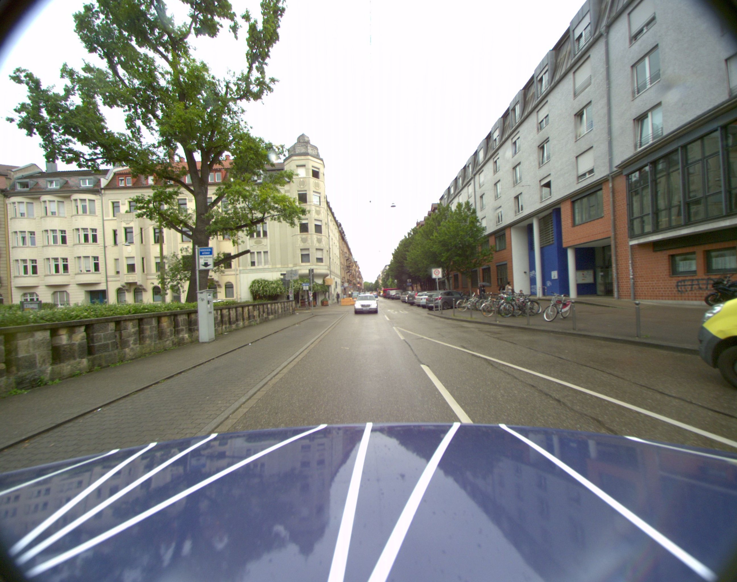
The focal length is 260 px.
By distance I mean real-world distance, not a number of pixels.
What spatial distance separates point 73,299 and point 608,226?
54020mm

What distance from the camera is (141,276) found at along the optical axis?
31.7 meters

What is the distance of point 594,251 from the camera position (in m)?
19.1

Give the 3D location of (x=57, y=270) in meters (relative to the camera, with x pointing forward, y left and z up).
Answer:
(32.02, 38.70, 2.90)

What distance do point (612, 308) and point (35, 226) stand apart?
57698mm

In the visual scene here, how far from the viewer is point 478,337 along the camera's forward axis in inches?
358

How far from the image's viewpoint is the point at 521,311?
12.0 meters

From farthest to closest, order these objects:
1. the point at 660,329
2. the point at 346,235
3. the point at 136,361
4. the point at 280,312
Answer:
the point at 346,235
the point at 280,312
the point at 660,329
the point at 136,361

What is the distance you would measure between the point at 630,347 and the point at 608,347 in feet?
1.55

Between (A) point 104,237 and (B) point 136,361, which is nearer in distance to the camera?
(B) point 136,361

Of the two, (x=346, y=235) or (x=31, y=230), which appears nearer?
(x=31, y=230)

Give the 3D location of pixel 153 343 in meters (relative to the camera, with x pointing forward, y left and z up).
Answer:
(7.04, 5.90, -1.36)

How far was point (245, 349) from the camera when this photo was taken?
8.17m

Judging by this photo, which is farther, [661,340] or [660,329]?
[660,329]

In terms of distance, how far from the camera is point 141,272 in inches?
1246

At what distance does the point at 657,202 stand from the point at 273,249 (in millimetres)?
33335

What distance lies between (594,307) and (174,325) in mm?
18933

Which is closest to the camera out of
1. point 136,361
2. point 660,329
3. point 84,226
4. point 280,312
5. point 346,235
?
point 136,361

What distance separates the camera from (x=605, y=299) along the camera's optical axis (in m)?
16.9

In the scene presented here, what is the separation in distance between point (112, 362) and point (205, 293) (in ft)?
37.7

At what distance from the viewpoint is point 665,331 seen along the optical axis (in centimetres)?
765

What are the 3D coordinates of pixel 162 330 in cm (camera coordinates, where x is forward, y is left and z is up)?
(738, 592, -103)

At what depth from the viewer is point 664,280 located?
12.3 m
